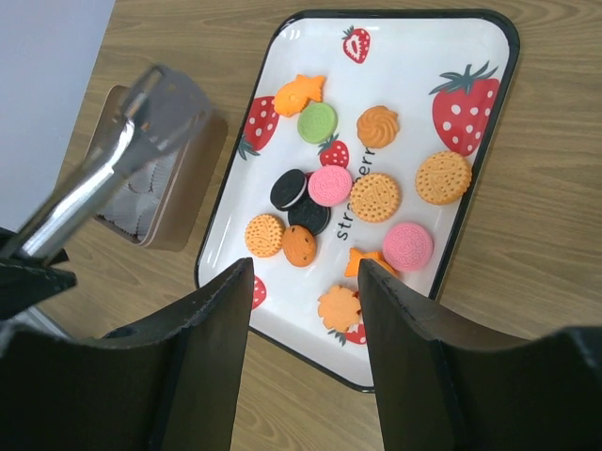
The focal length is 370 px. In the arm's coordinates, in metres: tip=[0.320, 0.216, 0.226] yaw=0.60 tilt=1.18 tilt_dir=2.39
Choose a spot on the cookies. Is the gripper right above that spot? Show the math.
Cookies: at (375, 196)
Going straight down, the gripper lands at: (415, 293)
Gap right in the image ≈ -0.027 m
Gap up in the image ≈ 0.089 m
Image right, in the arm's axes = (cos(yaw), sin(yaw)) = (cos(0.60), sin(0.60)) = (0.825, 0.565)
Image up, in the arm's axes = (-sin(yaw), cos(yaw)) = (-0.565, 0.825)
Move = gap right × image right + gap up × image up = -0.027 × (0.825, 0.565) + 0.089 × (-0.565, 0.825) = (-0.073, 0.058) m
Goal = tip + move = (0.320, 0.216) + (-0.073, 0.058) = (0.247, 0.274) m
Length of the move = √((-0.073)² + 0.058²) = 0.093 m
Lined up (within 0.02 m)? 0.093 ≥ 0.02, so no
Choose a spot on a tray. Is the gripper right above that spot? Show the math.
Tray: at (414, 56)
Going straight down, the gripper lands at: (415, 293)
Gap right in the image ≈ 0.020 m
Gap up in the image ≈ 0.224 m
Image right, in the arm's axes = (cos(yaw), sin(yaw)) = (cos(0.60), sin(0.60)) = (0.825, 0.565)
Image up, in the arm's axes = (-sin(yaw), cos(yaw)) = (-0.565, 0.825)
Move = gap right × image right + gap up × image up = 0.020 × (0.825, 0.565) + 0.224 × (-0.565, 0.825) = (-0.110, 0.196) m
Goal = tip + move = (0.320, 0.216) + (-0.110, 0.196) = (0.210, 0.412) m
Length of the move = √((-0.110)² + 0.196²) = 0.225 m
Lined up (within 0.02 m)? 0.225 ≥ 0.02, so no
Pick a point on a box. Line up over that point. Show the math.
Box: at (193, 202)
Going straight down, the gripper lands at: (415, 293)
Gap right in the image ≈ -0.258 m
Gap up in the image ≈ 0.118 m
Image right, in the arm's axes = (cos(yaw), sin(yaw)) = (cos(0.60), sin(0.60)) = (0.825, 0.565)
Image up, in the arm's axes = (-sin(yaw), cos(yaw)) = (-0.565, 0.825)
Move = gap right × image right + gap up × image up = -0.258 × (0.825, 0.565) + 0.118 × (-0.565, 0.825) = (-0.280, -0.048) m
Goal = tip + move = (0.320, 0.216) + (-0.280, -0.048) = (0.040, 0.168) m
Length of the move = √((-0.280)² + (-0.048)²) = 0.284 m
Already lined up (within 0.02 m)? 0.284 ≥ 0.02, so no
